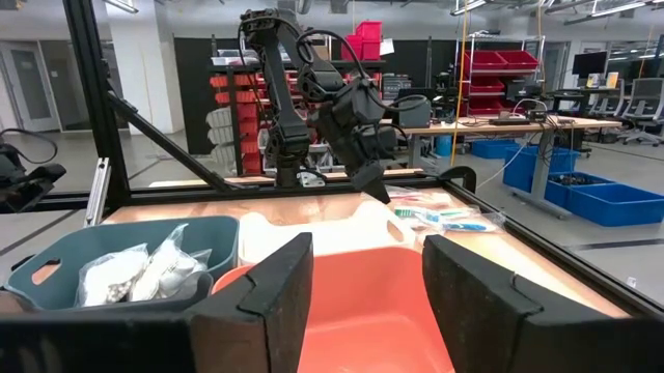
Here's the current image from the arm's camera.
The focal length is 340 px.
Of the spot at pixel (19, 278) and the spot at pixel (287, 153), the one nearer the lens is the spot at pixel (19, 278).
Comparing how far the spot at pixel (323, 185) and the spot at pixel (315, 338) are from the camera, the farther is the spot at pixel (323, 185).
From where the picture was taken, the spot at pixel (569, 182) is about 283.5 cm away.
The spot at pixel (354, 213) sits 68.8 cm from the camera.
